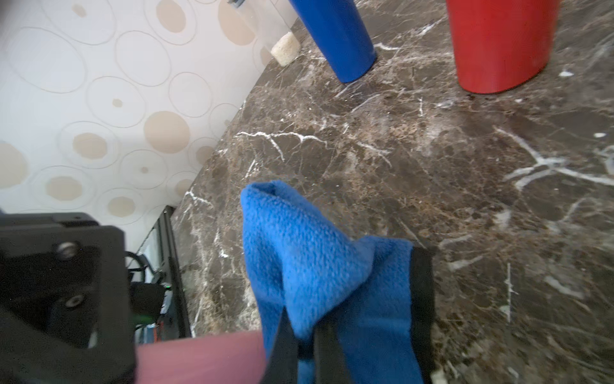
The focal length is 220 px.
Depth to point [216, 60], please.
(A) 38.0 cm (B) 57.5 cm (C) 25.1 cm
B
Can you tell how far point [121, 16] is from the camera?
(A) 66.4 cm (B) 45.0 cm
B
Out of point [267, 322] and point [482, 198], which one is the farther away?
(A) point [482, 198] (B) point [267, 322]
A
Is point [387, 132] out past 20 cm from the camera?
(A) Yes (B) No
A
is point [511, 350] nearer to camera compared to point [165, 154]
(A) Yes (B) No
A
How far do you reckon point [511, 350] is from point [165, 154]?
(A) 70.9 cm (B) 592.5 cm (C) 292.0 cm (D) 143.9 cm
A
So how far is point [216, 60] from point [482, 198]?
(A) 64.4 cm (B) 40.4 cm
A
